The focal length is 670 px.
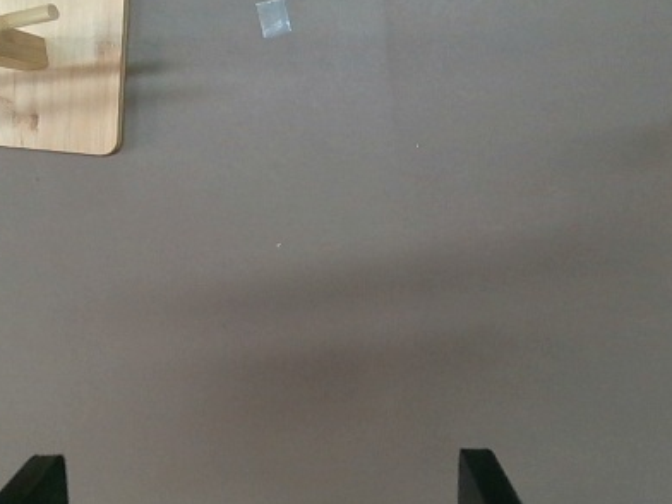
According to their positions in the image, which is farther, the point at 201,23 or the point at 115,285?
the point at 115,285

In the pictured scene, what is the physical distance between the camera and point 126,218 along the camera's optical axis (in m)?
0.577

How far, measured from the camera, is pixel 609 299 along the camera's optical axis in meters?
0.583

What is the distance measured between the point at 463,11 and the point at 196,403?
0.413 meters

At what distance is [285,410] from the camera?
604mm

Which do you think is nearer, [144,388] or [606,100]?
[606,100]

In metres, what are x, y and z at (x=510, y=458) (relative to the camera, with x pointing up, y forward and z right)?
(-0.184, 0.609, 0.155)

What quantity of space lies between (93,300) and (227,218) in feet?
0.471

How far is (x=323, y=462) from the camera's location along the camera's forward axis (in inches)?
24.10

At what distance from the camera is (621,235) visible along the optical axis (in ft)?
1.882

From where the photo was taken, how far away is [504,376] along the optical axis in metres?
0.596

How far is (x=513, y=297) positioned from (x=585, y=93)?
18.2cm

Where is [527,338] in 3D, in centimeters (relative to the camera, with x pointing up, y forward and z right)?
(-7.5, 59.0, 16.6)

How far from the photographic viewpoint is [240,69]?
55.3cm

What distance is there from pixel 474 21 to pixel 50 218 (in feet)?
1.321

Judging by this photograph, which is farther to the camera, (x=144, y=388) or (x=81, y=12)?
(x=144, y=388)

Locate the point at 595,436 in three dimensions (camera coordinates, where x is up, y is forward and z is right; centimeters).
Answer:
(-16.2, 60.4, 22.9)

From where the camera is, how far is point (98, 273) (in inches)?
23.04

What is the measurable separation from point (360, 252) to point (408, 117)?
12.3 cm

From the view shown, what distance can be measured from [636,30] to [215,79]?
0.352 meters

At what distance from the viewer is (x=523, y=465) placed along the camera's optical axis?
2.000 ft
